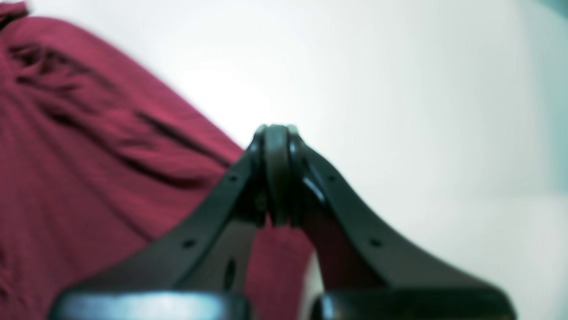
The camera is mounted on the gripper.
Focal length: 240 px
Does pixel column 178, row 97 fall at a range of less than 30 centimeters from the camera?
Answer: yes
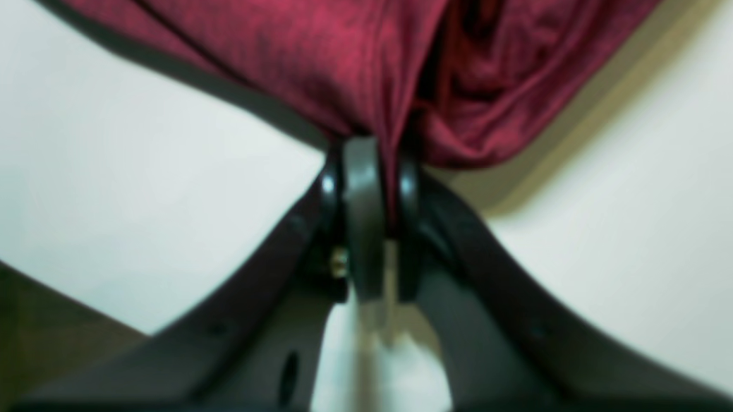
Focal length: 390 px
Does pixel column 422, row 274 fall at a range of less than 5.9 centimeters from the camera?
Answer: no
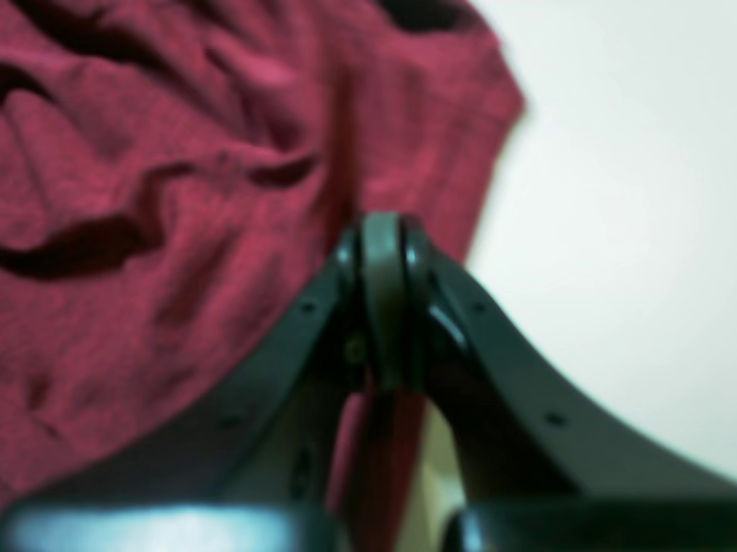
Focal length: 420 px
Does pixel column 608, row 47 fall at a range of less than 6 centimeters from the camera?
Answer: no
